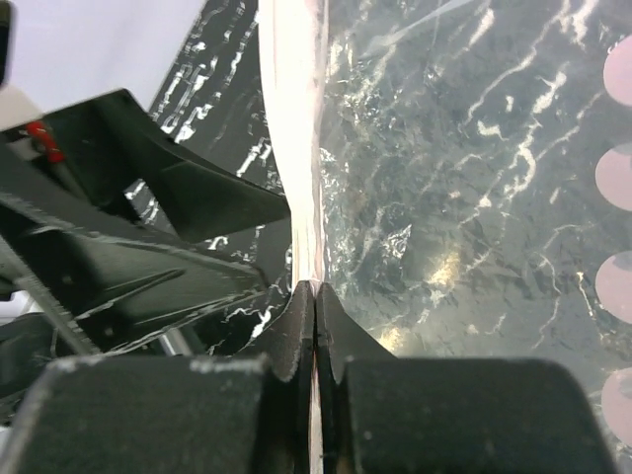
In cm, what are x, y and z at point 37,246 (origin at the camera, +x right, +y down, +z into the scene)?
(-11.2, 0.2, 15.1)

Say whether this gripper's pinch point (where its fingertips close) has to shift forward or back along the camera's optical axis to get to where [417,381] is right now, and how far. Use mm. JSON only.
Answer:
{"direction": "back", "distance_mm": 117}

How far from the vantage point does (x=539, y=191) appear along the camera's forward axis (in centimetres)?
23.6

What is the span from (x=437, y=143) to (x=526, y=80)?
0.07 meters

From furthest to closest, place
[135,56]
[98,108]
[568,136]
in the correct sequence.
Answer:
[135,56], [568,136], [98,108]

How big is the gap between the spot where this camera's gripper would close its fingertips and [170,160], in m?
0.13

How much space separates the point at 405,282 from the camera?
0.28m

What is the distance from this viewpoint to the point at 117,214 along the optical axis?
0.709ft

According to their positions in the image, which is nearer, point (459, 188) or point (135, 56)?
point (459, 188)

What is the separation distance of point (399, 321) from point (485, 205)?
0.322 feet

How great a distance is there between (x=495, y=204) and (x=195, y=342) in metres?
0.31

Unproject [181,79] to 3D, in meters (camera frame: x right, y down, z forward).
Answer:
(-0.173, -0.201, 0.478)

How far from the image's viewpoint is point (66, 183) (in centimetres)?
18.6

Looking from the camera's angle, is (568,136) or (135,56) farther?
(135,56)

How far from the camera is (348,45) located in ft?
1.10

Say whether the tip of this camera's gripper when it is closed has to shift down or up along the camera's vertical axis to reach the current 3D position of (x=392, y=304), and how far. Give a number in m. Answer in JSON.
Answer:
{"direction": "down", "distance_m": 0.026}

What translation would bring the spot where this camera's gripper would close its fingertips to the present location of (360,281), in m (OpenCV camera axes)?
(0.033, 0.012, 0.147)

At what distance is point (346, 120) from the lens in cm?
32.6

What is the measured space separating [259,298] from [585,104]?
282 mm

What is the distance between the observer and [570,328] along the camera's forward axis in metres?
0.22

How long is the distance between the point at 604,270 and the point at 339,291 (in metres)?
0.17

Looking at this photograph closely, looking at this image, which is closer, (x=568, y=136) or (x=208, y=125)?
(x=568, y=136)

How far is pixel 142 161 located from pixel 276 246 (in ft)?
0.50

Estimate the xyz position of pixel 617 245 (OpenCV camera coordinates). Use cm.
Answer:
(16.4, 0.2, 21.0)

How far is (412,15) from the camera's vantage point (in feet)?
1.00

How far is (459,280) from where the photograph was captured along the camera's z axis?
0.26 m

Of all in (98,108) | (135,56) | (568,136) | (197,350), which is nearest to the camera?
(98,108)
